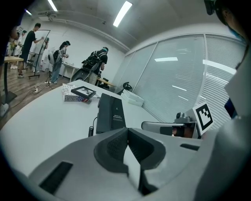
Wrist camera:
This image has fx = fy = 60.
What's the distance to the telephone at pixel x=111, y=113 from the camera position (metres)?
Roughly 0.242 metres.

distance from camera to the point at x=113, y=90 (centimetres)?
Roughly 246.8 centimetres.

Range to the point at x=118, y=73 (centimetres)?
Roughly 268.6 centimetres.

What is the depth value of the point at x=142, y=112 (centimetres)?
Roughly 70.6 centimetres.

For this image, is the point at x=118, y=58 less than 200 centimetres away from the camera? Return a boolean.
False

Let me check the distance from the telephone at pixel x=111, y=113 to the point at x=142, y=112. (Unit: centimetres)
Roughly 54.3 centimetres.

